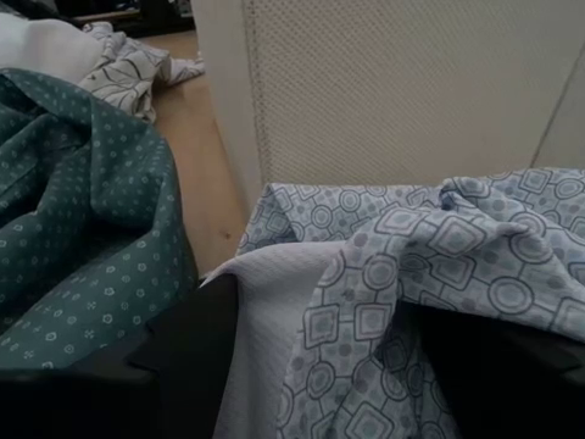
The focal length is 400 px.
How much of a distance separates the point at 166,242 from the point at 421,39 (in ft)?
0.437

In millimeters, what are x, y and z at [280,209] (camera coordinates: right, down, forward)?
(-4, -4, 140)

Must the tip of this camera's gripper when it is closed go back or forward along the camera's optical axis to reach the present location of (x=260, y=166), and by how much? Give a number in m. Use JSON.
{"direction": "forward", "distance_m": 0.069}

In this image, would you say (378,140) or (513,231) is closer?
(513,231)

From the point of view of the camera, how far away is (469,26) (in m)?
0.157

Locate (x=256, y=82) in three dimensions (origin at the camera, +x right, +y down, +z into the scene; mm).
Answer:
(-14, -53, 153)

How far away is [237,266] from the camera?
102mm

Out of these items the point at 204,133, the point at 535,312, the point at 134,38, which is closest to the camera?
the point at 535,312

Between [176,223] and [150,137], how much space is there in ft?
0.292

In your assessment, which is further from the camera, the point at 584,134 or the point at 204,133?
the point at 204,133

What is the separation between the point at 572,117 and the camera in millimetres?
200

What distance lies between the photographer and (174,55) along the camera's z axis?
558 mm

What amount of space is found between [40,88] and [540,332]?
286 millimetres

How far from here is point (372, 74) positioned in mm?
161

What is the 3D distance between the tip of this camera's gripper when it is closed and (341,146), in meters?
0.090

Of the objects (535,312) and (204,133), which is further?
(204,133)

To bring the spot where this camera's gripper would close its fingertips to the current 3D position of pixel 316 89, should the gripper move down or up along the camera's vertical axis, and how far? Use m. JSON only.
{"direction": "up", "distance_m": 0.072}

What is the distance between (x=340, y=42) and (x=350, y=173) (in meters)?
0.063

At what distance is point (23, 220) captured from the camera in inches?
7.08

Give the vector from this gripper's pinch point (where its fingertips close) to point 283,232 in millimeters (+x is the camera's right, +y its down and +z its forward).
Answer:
(-14, -14, 29)

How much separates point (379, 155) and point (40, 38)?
40.0 cm

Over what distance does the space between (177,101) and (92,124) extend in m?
0.212

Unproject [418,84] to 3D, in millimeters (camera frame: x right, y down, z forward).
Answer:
(54, -58, 169)

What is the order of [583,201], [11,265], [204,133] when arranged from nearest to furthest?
[583,201] → [11,265] → [204,133]

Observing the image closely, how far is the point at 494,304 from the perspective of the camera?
0.069 m

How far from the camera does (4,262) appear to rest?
0.165 m

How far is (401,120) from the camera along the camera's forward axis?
17.9 cm
